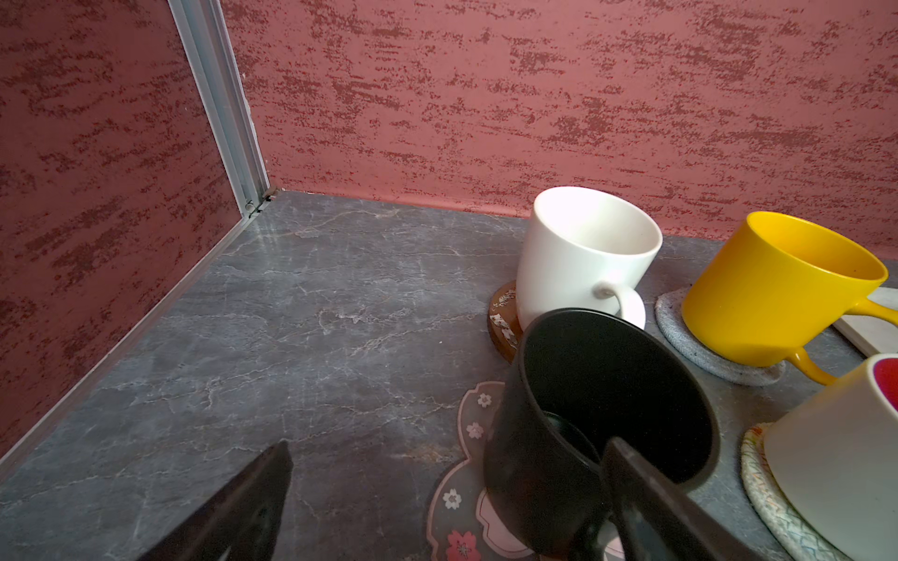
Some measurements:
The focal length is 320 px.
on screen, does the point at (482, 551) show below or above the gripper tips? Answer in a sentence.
The point at (482, 551) appears below the gripper tips in the picture.
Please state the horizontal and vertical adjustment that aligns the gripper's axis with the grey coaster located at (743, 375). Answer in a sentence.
Move the gripper 9.9 inches right and 3.9 inches down.
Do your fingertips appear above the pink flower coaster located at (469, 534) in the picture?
Yes.
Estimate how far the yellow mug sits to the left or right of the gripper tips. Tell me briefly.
For the yellow mug: 9.4 inches right.
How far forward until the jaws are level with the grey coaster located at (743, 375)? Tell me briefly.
About 5.4 inches along the axis.
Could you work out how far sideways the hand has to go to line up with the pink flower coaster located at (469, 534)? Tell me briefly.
Close to 0.6 inches right.
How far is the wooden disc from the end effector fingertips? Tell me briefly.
roughly 7.4 inches
